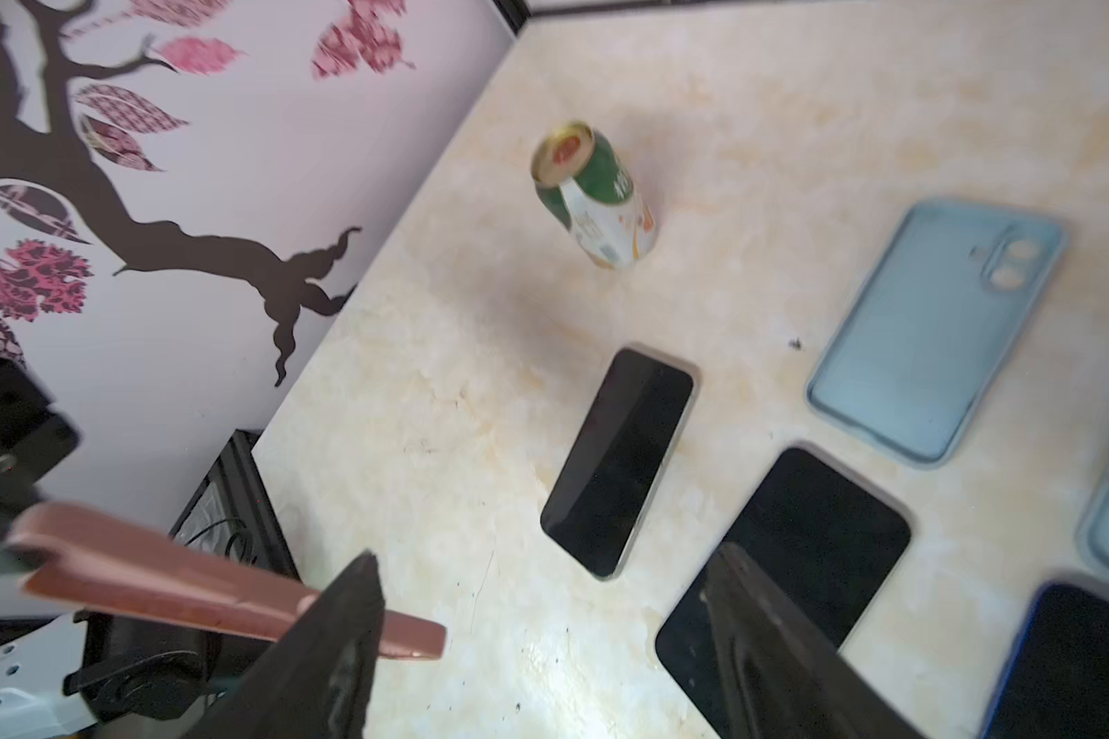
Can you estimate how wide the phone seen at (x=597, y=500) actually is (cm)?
approximately 6.9 centimetres

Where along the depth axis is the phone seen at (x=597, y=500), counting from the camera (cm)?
approximately 33.5 centimetres

